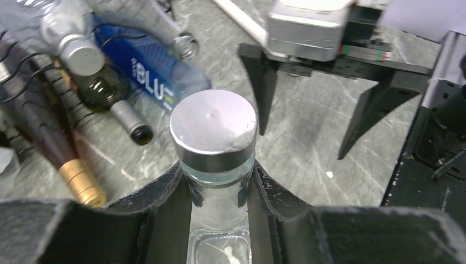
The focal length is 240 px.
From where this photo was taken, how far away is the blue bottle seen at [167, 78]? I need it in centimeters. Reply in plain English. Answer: The camera sees the blue bottle seen at [167, 78] at a depth of 32.7 centimeters.
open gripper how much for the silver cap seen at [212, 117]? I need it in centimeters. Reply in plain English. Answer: To fit around the silver cap seen at [212, 117], the fingers should spread 3.1 centimeters.
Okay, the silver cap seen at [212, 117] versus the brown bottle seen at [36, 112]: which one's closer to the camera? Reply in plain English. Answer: Between the silver cap seen at [212, 117] and the brown bottle seen at [36, 112], the one more in the foreground is the silver cap.
